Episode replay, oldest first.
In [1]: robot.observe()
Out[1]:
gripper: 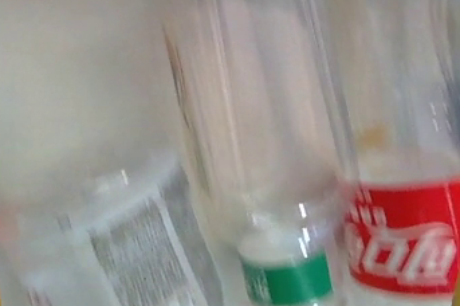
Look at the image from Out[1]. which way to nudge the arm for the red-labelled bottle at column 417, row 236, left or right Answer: right
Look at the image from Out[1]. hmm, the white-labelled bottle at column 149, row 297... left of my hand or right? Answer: left
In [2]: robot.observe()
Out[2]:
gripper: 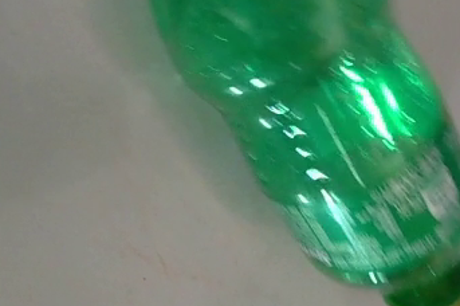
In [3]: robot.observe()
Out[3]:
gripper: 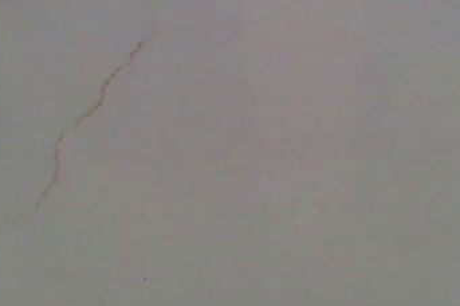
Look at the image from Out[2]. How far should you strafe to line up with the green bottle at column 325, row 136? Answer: 2.5 centimeters right
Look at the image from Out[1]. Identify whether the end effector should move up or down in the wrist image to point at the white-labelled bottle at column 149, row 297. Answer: down
